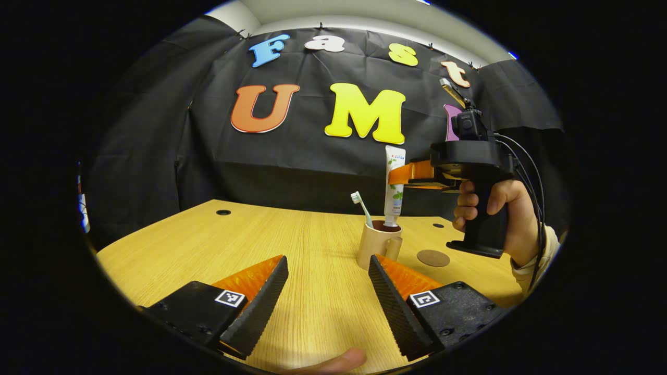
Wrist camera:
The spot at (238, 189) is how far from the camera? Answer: That's 0.603 metres.
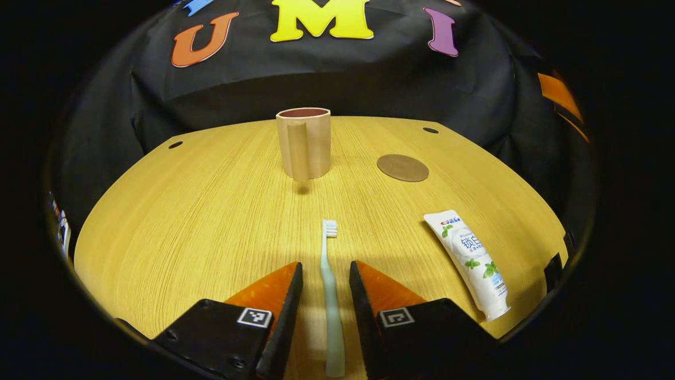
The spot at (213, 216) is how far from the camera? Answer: That's 0.186 metres.
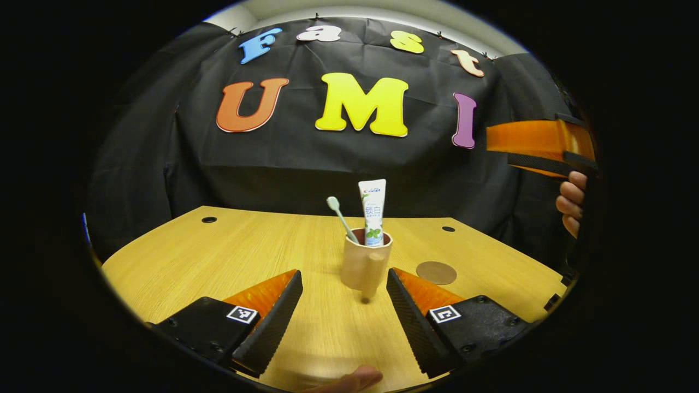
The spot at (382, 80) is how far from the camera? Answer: That's 0.514 metres.
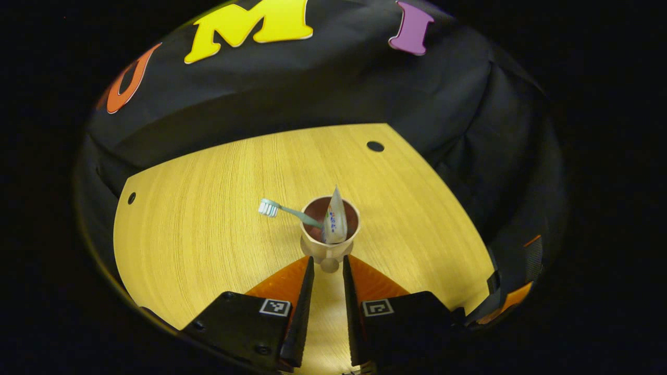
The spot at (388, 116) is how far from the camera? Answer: That's 0.470 metres.
